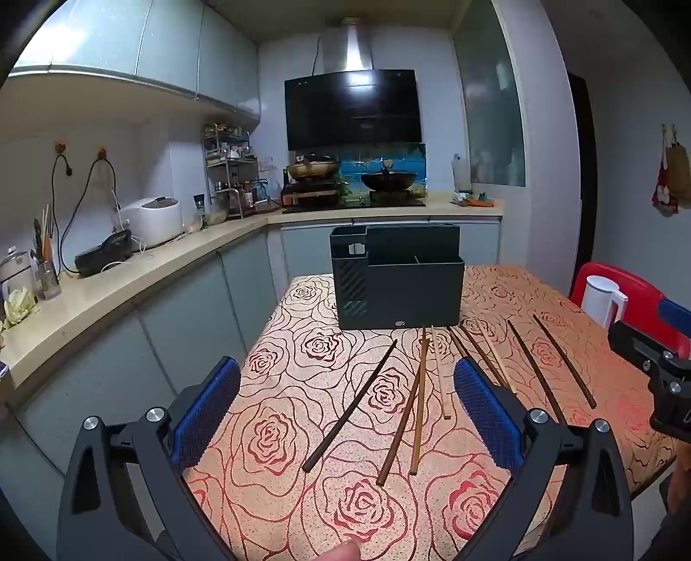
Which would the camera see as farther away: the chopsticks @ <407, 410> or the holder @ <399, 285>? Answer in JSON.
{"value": "holder"}
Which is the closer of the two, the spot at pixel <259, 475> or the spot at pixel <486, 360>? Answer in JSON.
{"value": "spot at pixel <259, 475>"}
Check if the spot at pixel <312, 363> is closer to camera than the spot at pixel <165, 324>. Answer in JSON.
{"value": true}
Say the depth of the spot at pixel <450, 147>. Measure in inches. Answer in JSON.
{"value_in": 59.6}
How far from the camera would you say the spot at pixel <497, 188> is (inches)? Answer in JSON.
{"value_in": 45.3}
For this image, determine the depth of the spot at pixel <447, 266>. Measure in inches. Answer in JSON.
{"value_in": 15.3}
